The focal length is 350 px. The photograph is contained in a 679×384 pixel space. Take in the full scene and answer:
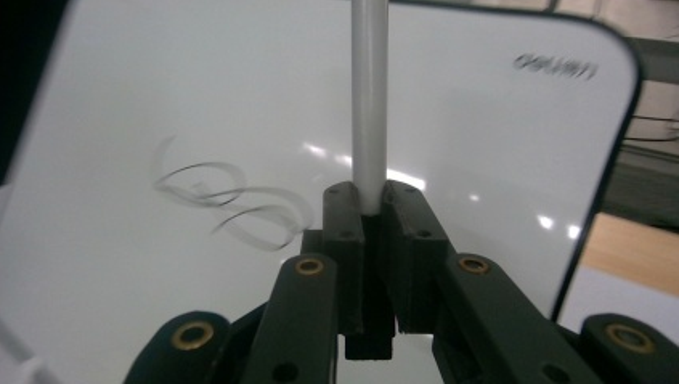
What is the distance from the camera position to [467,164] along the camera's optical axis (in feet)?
0.514

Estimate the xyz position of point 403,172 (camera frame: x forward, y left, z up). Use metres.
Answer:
(0.167, -0.031, 0.009)

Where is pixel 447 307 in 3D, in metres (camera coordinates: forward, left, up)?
(0.073, -0.023, -0.024)

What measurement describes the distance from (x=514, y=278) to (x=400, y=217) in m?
0.088

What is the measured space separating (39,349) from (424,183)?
28.7cm

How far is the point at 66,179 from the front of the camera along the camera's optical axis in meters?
0.263

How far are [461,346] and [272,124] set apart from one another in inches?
6.32

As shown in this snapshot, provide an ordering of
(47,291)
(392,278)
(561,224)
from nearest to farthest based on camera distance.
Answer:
(392,278)
(561,224)
(47,291)

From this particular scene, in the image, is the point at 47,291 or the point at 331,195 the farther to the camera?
the point at 47,291

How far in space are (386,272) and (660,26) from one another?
184.7cm

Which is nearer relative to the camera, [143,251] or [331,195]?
[331,195]

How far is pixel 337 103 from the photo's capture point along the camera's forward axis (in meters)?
0.185

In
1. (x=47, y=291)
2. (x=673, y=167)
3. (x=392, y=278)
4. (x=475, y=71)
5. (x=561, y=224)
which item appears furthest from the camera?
(x=673, y=167)

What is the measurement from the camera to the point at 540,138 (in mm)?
147

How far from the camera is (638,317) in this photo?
0.904ft

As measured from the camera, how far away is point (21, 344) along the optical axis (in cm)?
25.1

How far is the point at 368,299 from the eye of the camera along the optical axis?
0.333 feet

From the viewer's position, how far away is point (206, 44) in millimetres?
228

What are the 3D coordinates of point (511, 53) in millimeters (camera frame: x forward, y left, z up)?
(156, -77, 62)

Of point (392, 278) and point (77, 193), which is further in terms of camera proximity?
point (77, 193)

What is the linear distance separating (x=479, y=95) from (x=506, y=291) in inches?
4.68

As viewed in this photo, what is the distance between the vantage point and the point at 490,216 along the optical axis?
0.150m
